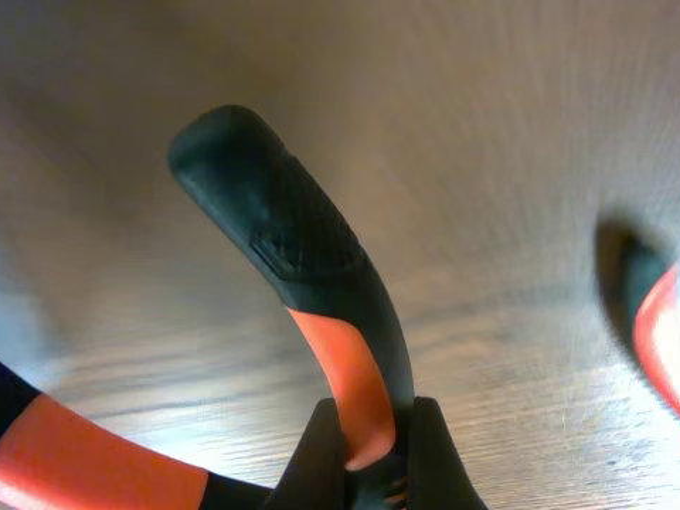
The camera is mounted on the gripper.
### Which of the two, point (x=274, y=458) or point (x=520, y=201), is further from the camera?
point (x=274, y=458)

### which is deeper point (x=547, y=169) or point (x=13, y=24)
point (x=13, y=24)

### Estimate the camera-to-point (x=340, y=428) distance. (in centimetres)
7.8

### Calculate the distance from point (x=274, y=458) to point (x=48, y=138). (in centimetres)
13.7

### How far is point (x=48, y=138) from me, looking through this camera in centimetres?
15.9

